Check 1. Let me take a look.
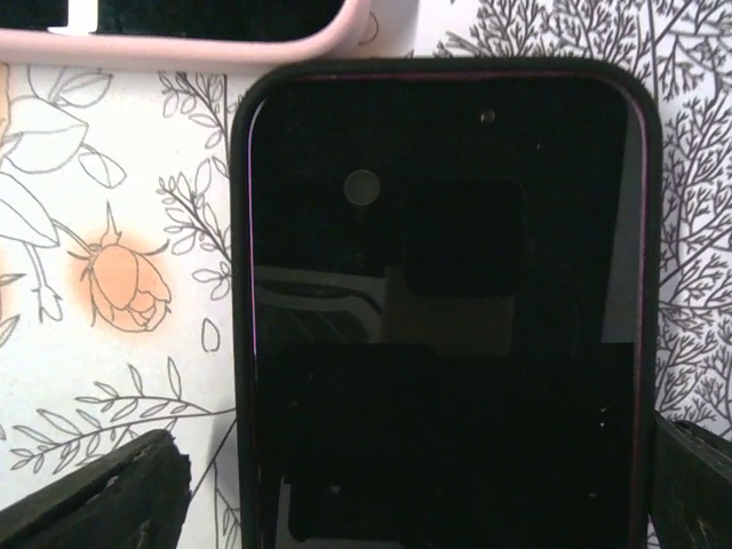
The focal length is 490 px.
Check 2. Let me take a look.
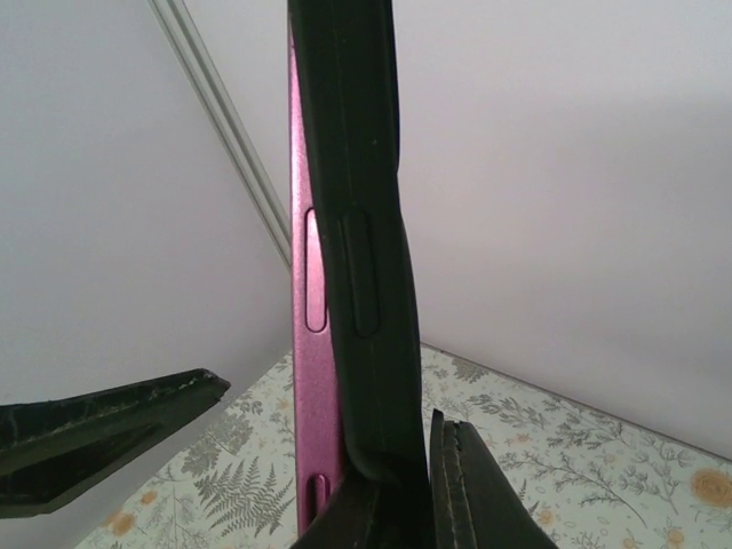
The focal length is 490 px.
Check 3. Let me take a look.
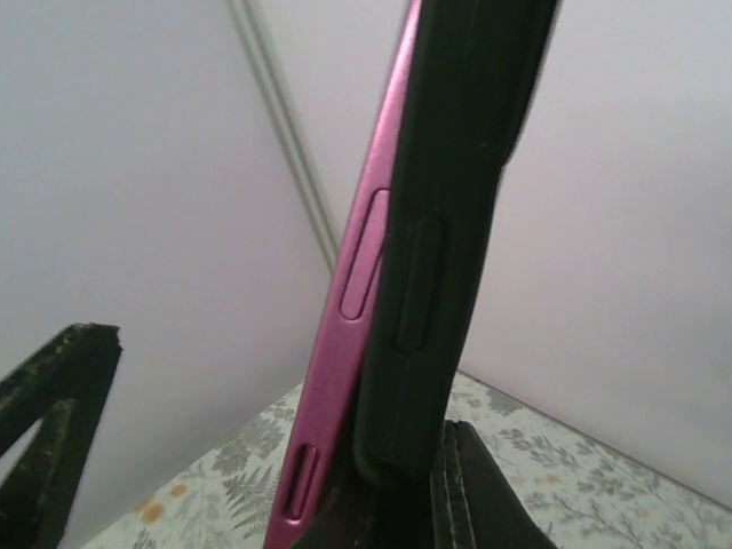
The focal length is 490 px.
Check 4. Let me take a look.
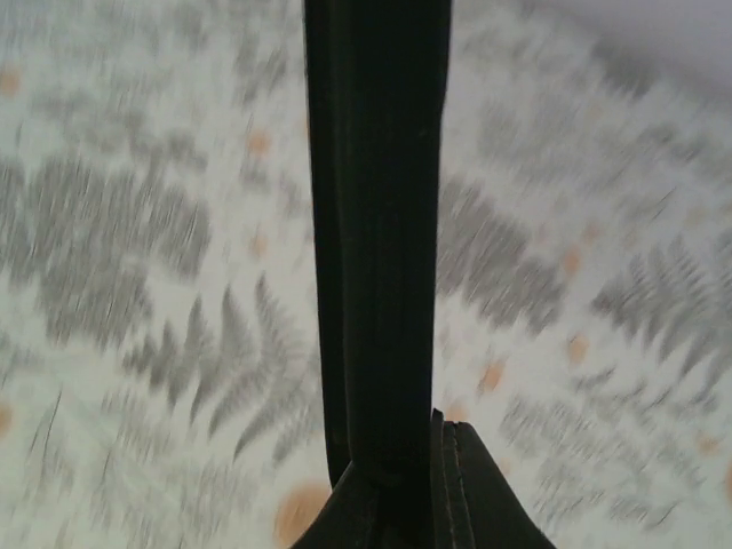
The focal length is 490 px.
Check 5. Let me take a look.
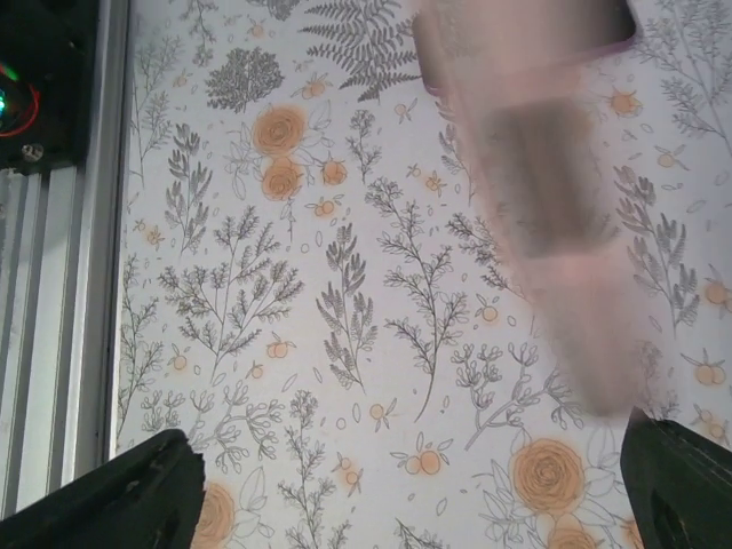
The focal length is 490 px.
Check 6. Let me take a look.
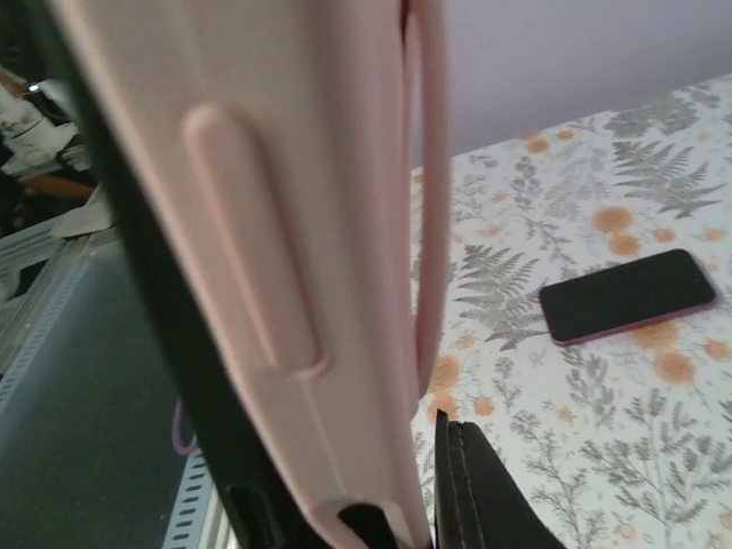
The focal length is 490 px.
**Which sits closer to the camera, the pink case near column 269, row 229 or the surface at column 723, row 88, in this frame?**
The pink case near column 269, row 229.

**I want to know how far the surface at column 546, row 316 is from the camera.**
Approximately 18.0 inches.

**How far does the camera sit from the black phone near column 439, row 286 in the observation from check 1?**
Close to 3.6 inches.

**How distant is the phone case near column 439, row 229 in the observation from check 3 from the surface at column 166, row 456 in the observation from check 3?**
Straight line: 32.7 inches.

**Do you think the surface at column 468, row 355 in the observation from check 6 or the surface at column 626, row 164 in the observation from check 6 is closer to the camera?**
The surface at column 468, row 355 in the observation from check 6, I think.

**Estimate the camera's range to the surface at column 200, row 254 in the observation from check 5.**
Around 13.9 inches.

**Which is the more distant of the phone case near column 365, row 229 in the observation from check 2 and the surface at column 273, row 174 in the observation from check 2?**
Looks like the surface at column 273, row 174 in the observation from check 2.

